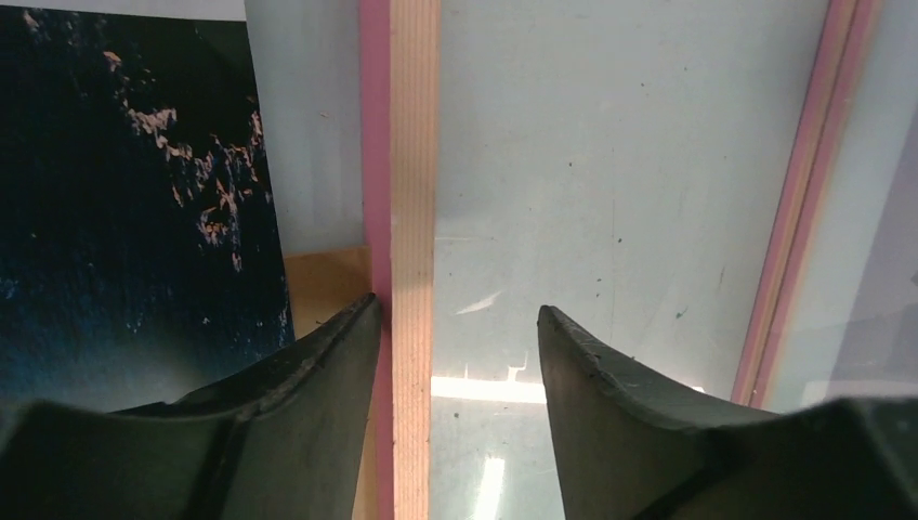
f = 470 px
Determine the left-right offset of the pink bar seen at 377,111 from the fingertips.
left 0.023 meters

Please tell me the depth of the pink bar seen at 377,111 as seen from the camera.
0.134 meters

